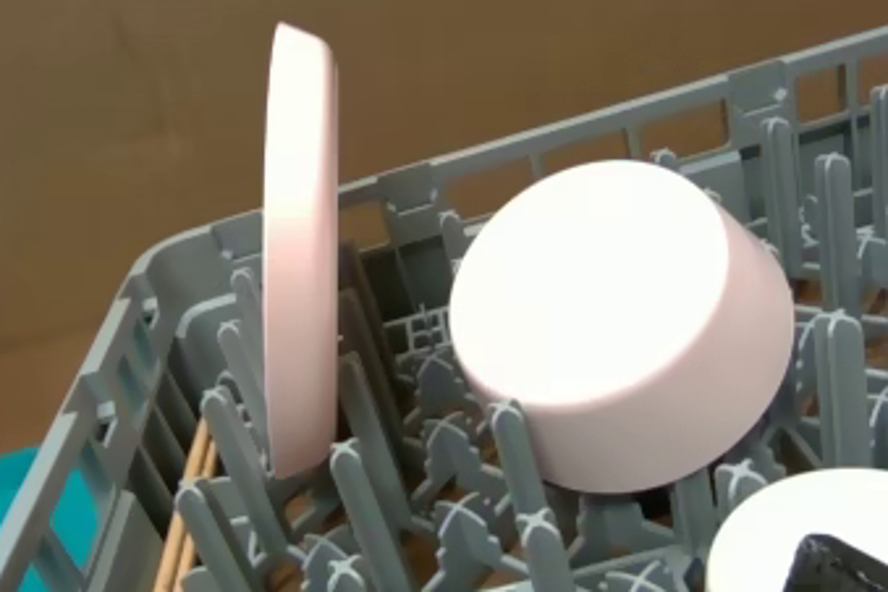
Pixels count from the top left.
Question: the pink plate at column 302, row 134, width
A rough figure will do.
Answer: 2 cm

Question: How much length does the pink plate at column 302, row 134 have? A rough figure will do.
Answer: 15 cm

